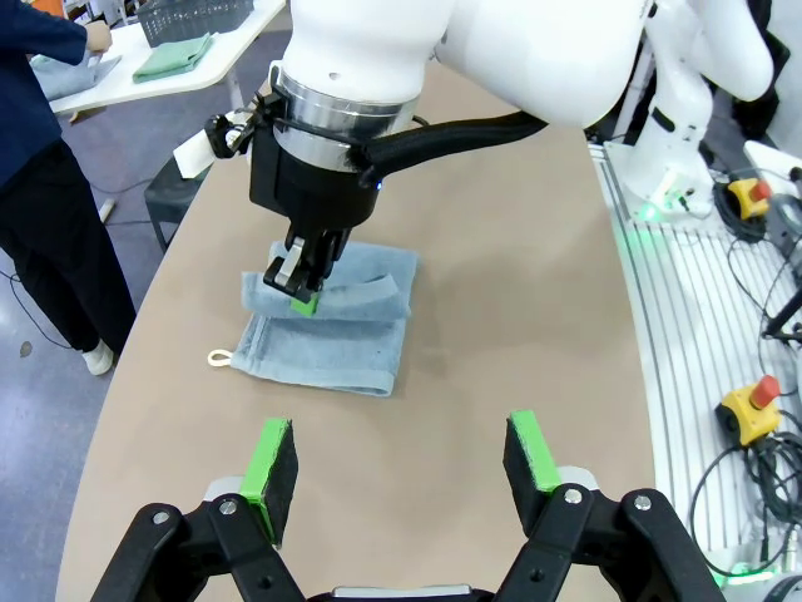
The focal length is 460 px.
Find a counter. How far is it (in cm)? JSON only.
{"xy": [500, 251], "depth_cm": 54.9}
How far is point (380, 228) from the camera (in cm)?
57.0
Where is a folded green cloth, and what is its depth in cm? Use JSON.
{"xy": [174, 57], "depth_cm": 88.6}
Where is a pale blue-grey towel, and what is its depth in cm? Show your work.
Location: (364, 345)
Endpoints: (242, 300), (405, 324)
Size in the image = √((405 - 242)² + (324 - 300)²) = 165 px
Real size ≈ 17.2 cm
Depth = focal length · real size / size in the image = 460 · 17.2 / 165 = 48.0 cm
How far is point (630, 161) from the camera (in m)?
0.794
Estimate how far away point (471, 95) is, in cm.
75.4
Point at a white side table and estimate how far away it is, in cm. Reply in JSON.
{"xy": [188, 77], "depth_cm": 86.8}
